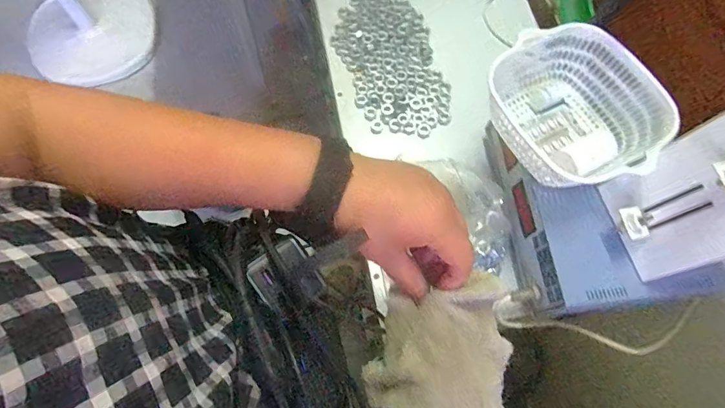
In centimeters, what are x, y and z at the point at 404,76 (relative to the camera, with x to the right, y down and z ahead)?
(6.1, -18.6, 63.8)

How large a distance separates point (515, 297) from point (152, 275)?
384 millimetres

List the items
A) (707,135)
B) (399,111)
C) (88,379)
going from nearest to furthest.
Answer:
(88,379), (707,135), (399,111)

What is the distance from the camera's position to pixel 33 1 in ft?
5.49

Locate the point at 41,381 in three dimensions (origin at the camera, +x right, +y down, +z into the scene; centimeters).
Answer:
(-12.1, 6.7, 16.4)

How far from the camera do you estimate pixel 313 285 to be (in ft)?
1.06

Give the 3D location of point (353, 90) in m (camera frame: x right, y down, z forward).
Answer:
(-0.014, -0.167, 0.640)

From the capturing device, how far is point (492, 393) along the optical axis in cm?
31.1

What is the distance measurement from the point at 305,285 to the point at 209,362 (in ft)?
0.29

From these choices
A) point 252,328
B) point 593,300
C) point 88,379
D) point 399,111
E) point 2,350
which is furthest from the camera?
point 399,111

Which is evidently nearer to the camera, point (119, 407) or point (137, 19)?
point (119, 407)

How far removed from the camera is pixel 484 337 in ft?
1.09

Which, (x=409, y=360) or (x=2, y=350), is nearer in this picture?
(x=2, y=350)

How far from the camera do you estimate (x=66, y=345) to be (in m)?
0.18

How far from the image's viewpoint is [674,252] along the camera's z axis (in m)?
0.42

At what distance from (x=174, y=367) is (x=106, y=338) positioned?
0.135ft

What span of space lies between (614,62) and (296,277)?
424 mm

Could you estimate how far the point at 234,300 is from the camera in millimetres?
312

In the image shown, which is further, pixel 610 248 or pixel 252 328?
pixel 610 248

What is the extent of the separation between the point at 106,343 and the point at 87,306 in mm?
18

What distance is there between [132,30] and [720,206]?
2.00 meters

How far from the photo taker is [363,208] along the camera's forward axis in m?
0.29

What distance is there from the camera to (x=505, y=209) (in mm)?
514
